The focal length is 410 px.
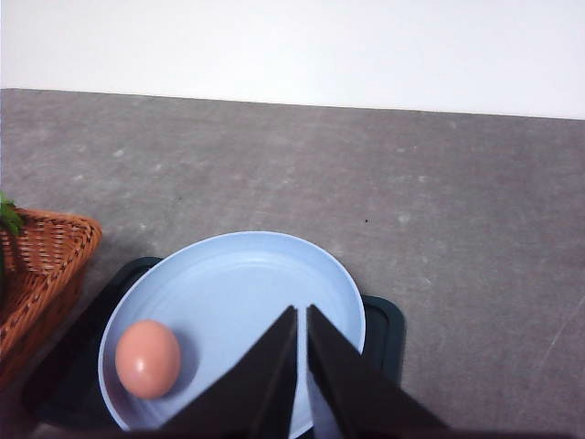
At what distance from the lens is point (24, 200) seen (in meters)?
0.519

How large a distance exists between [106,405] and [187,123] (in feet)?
1.533

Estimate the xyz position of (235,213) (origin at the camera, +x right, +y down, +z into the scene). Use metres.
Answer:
(-0.075, -0.006, 0.474)

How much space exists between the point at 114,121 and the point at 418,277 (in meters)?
0.558

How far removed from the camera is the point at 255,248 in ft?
1.269

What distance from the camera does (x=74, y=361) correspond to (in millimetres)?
328

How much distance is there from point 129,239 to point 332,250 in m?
0.220

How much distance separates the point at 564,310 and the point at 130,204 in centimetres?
46.2

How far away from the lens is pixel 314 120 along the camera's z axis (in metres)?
0.649

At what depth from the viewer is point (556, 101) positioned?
599 millimetres

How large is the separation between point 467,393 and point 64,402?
290mm

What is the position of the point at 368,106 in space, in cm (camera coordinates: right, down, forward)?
(11.2, -18.3, 67.6)

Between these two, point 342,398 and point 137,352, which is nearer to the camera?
point 342,398

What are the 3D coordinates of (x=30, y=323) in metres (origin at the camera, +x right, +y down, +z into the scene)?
(-0.193, 0.075, 0.297)

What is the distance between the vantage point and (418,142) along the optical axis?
579mm

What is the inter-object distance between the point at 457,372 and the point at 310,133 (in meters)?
0.404

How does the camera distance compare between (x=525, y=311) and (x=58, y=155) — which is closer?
(x=525, y=311)

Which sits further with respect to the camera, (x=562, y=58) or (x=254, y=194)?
(x=562, y=58)

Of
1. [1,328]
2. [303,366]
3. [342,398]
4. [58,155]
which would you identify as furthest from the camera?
[58,155]

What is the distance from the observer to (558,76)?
0.578m

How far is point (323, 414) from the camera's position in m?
0.085

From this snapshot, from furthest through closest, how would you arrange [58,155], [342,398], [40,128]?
[40,128] > [58,155] > [342,398]

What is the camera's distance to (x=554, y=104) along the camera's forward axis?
23.71 inches
